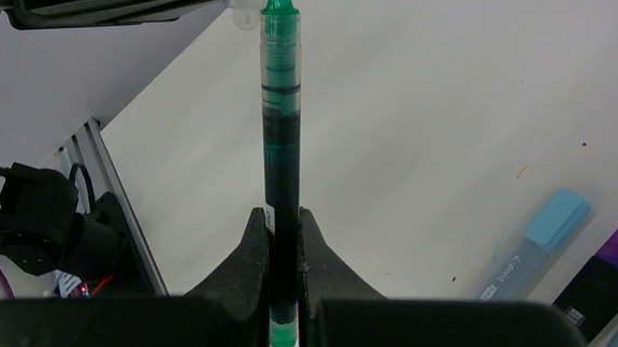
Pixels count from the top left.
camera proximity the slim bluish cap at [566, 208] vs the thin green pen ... the thin green pen
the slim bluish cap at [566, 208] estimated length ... 4.4 cm
